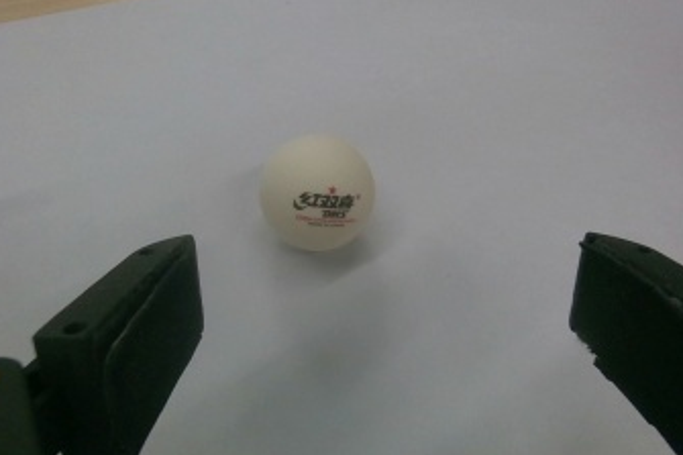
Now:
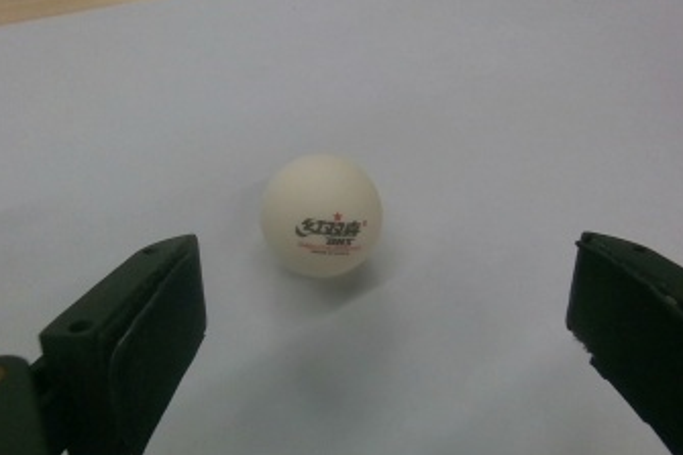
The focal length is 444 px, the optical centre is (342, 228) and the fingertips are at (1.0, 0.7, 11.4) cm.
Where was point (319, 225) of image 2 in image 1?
[315, 198]
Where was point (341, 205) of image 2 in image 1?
[336, 179]
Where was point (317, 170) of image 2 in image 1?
[312, 147]
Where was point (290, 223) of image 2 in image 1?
[288, 197]
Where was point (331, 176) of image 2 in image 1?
[325, 153]
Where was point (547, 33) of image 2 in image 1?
[539, 29]
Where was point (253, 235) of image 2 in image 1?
[253, 215]
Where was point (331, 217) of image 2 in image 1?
[326, 190]
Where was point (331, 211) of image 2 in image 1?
[326, 185]
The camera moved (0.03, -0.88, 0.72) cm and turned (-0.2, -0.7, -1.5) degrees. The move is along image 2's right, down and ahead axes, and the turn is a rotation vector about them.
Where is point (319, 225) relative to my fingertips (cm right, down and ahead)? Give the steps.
Same point in image 1: (315, 198)
Lens distortion: small
Corrected for the turn = (315, 198) rotated by (0.2, 0.7, 1.5) degrees = (321, 196)
Shift in y = 196 - 225 = -29 px
Pixels from centre = 196 - 228 = -32 px
Depth = (focal length * move down - pixels from centre * move ahead) / shift = (444 * (-0.88) - (-32) * 0.72) / (-29) = (-390.72 - (-23.04)) / (-29) = -367.68 / (-29) = 12.7 cm
Right of the camera = (x - centre x) * depth / focal length = (319 - 342) * 12.7 / 444 = -0.7 cm
Down from the camera = (y - centre y) * depth / focal length = (225 - 228) * 12.7 / 444 = -0.1 cm
Offset = (right, down, depth) - fingertips = (-0.7, -0.1, 12.7) - (1.0, 0.7, 11.4) = (-1.7, -0.8, 1.3) cm
Is that point where the fingertips would close? no
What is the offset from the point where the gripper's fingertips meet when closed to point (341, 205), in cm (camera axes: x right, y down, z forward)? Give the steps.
Same point in image 1: (336, 179)
Lens distortion: small
Corrected for the turn = (336, 179) rotated by (0.2, 0.7, 1.5) degrees = (343, 177)
Shift in y = 177 - 205 = -28 px
Pixels from centre = 177 - 228 = -51 px
Depth = (focal length * move down - pixels from centre * move ahead) / shift = (444 * (-0.88) - (-51) * 0.72) / (-28) = (-390.72 - (-36.72)) / (-28) = -354 / (-28) = 12.6 cm
Right of the camera = (x - centre x) * depth / focal length = (341 - 342) * 12.6 / 444 = 0.0 cm
Down from the camera = (y - centre y) * depth / focal length = (205 - 228) * 12.6 / 444 = -0.7 cm
Offset = (right, down, depth) - fingertips = (0.0, -0.7, 12.6) - (1.0, 0.7, 11.4) = (-1.0, -1.4, 1.2) cm
Is that point where the fingertips would close? no
